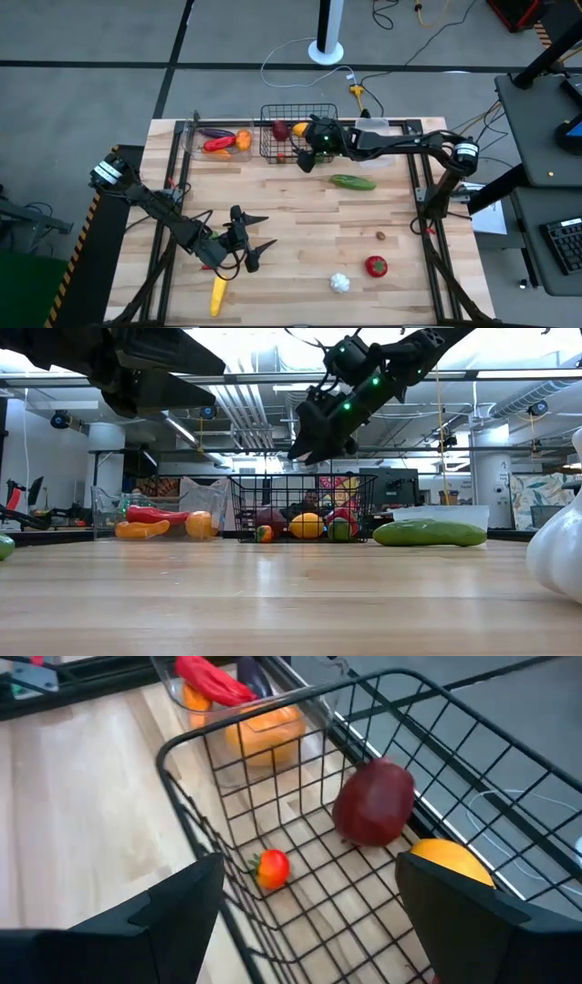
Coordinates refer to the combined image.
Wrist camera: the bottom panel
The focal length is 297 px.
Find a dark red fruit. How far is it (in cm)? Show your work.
Position in the image: (375, 801)
Endpoints: (356, 844), (393, 764)
Size in the image = sqrt((393 - 356)^2 + (844 - 764)^2) = 88 px
Actual size ≈ 8.0 cm
Depth = focal length * actual size / size in the image = 297 * 8.0 / 88 = 27.0 cm
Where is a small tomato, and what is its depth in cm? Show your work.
Position in the image: (272, 868)
Endpoints: (263, 850), (279, 889)
Size in the image = sqrt((279 - 263)^2 + (889 - 850)^2) = 42 px
Actual size ≈ 3.5 cm
Depth = focal length * actual size / size in the image = 297 * 3.5 / 42 = 24.8 cm
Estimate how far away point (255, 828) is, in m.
0.289
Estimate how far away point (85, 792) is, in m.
0.318
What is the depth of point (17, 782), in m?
0.322
